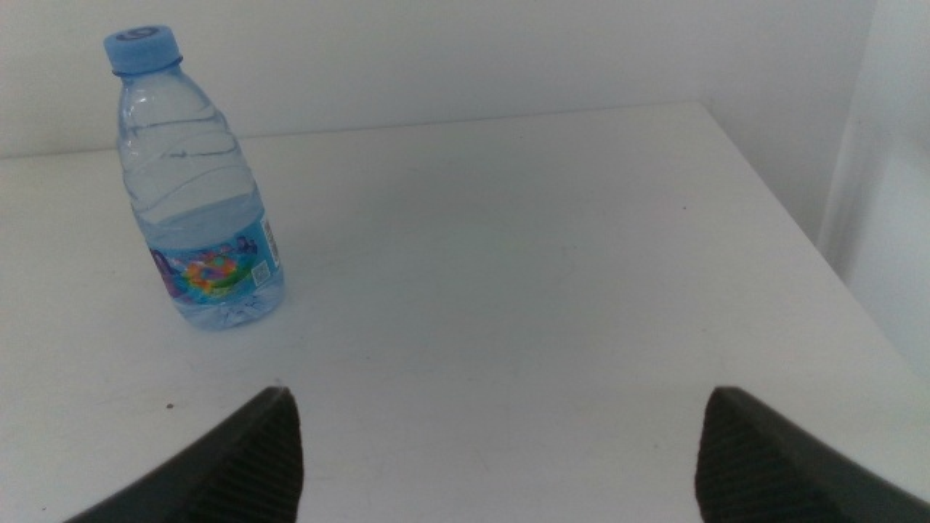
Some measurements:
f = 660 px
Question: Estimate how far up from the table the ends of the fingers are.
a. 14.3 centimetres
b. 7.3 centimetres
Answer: a.

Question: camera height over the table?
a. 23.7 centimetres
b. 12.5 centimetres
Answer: a.

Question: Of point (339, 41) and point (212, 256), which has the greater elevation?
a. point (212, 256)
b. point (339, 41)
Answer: b.

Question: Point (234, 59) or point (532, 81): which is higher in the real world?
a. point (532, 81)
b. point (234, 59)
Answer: b.

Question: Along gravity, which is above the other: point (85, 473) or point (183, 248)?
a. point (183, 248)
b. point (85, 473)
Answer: a.

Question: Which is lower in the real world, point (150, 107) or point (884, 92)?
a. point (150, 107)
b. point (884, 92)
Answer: b.

